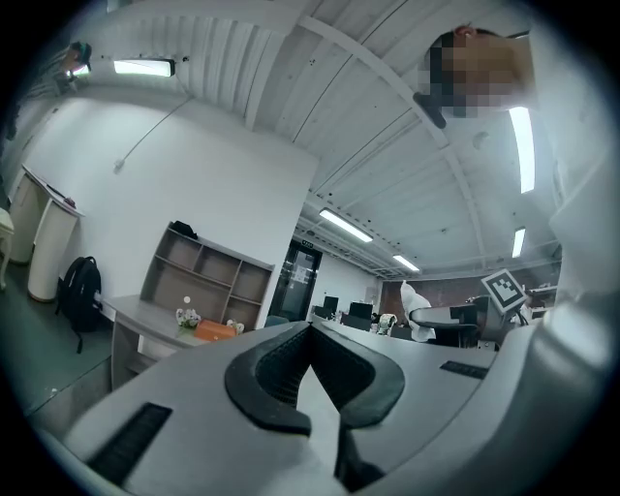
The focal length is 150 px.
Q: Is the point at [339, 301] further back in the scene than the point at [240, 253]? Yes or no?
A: yes
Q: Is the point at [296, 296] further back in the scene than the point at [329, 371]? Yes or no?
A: yes
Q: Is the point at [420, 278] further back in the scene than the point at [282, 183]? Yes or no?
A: yes
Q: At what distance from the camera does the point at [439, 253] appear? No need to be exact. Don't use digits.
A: ten feet
